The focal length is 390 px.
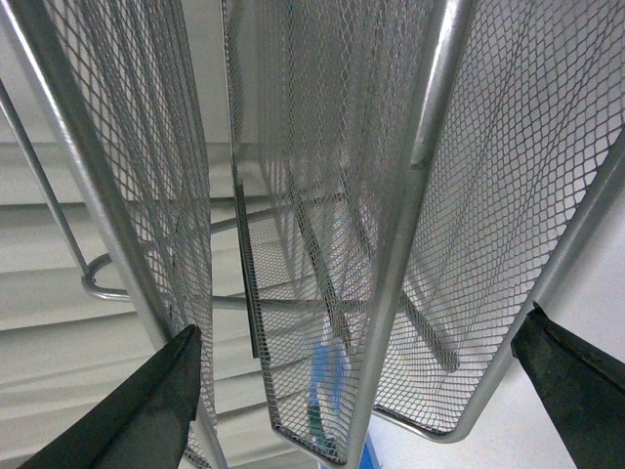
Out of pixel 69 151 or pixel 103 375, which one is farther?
pixel 103 375

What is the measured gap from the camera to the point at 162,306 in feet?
0.31

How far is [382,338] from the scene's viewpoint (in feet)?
0.37

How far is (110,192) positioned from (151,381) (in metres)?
0.04

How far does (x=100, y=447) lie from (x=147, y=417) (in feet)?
0.04

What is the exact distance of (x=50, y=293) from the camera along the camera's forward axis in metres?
0.47

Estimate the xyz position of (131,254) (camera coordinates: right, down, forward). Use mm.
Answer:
(-39, 3, 83)

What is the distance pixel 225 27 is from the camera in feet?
1.14

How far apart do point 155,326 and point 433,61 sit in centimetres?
8.5

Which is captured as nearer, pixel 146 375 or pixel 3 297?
pixel 146 375

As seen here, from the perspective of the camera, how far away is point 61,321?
50.5 cm

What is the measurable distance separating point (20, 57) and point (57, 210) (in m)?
0.24

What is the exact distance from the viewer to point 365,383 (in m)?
0.13

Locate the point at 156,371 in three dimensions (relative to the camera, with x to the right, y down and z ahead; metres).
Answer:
(-0.032, 0.027, 0.080)

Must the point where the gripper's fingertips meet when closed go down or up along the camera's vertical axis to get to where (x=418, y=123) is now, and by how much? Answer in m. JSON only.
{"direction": "up", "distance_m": 0.046}

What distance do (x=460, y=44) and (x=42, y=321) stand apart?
57.9 cm

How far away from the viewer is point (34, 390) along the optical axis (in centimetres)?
57.6

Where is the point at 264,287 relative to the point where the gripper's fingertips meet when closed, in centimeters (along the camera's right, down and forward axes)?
(-4.6, 1.6, 20.5)

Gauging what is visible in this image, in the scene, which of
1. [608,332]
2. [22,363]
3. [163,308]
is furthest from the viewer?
[22,363]

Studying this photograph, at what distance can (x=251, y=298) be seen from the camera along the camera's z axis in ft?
0.97

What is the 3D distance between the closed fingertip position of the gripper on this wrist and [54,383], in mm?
652

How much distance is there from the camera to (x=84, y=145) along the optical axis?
7.0 centimetres

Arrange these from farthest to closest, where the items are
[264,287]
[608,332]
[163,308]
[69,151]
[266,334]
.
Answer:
[264,287], [266,334], [608,332], [163,308], [69,151]

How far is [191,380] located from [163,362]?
0.042ft

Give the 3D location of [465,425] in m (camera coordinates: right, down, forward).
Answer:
(0.067, 0.082, 0.170)

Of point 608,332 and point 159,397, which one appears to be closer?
point 159,397

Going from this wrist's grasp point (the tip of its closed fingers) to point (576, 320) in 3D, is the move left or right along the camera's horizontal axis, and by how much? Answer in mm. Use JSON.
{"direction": "right", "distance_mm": 103}
